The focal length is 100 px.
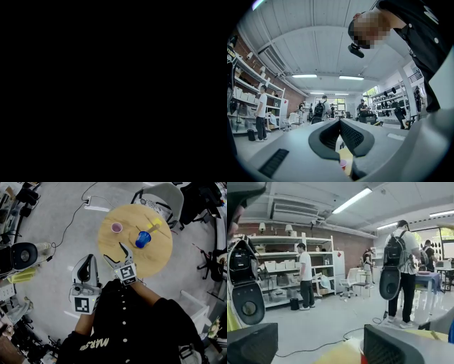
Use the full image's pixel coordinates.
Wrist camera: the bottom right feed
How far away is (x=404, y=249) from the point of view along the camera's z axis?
1334mm

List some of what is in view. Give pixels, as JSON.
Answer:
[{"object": "pink cup", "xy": [363, 362]}]

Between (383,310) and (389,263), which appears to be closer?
(389,263)

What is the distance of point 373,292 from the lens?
143.60 inches

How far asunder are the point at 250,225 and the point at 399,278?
12.877ft

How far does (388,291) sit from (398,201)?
3121mm

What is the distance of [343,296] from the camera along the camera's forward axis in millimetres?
3328

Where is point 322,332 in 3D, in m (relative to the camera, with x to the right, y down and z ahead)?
(-0.257, 0.982, 1.444)

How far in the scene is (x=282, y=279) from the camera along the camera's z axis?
7.435 feet

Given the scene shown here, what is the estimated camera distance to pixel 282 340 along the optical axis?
44.74 inches

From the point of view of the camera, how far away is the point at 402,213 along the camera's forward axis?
3.259m

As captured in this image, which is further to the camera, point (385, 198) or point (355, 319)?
point (385, 198)

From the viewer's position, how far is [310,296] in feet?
7.943

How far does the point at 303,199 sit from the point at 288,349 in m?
3.386

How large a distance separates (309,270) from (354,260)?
3.374m

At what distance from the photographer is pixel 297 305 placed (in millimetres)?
2297

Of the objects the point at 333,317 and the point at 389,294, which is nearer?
the point at 389,294

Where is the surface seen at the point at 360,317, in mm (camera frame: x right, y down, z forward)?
(427, 915, 1958)
